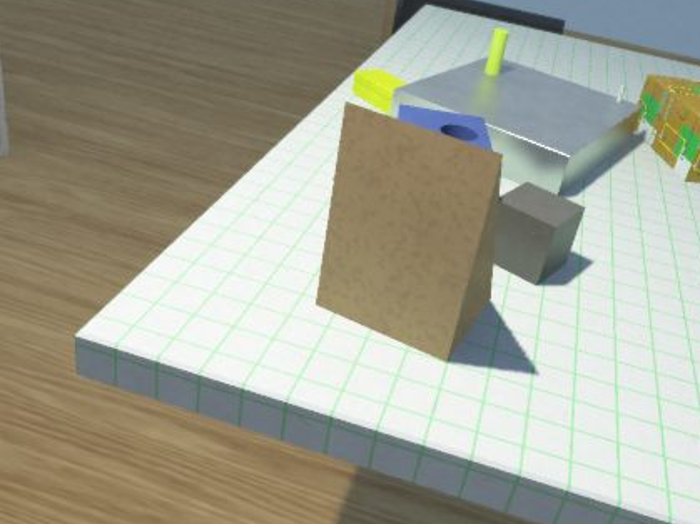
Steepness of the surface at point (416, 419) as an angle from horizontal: 0°
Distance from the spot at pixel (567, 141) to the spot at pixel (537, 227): 17.1 centimetres
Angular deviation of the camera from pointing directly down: 58°
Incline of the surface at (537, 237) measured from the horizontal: 90°
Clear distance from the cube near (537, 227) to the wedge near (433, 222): 3.9 centimetres
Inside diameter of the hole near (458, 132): 2.6 centimetres
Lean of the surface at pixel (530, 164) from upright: 0°
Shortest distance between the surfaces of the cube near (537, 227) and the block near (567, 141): 8.8 centimetres
